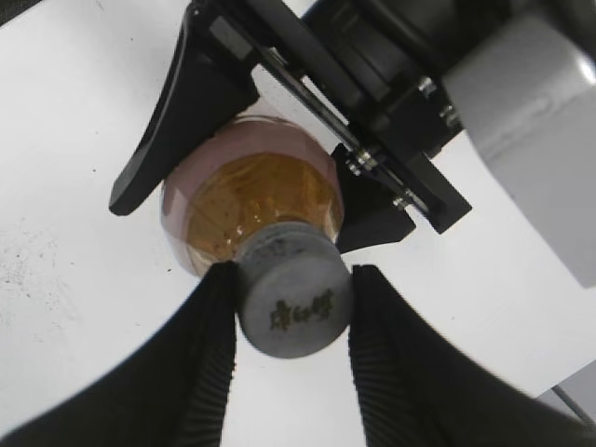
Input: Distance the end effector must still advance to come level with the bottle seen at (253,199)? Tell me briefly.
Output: The bottle: 2.0 centimeters.
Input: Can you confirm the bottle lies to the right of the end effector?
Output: No
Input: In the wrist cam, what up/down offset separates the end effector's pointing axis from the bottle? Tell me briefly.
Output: It's 2.1 centimeters up.
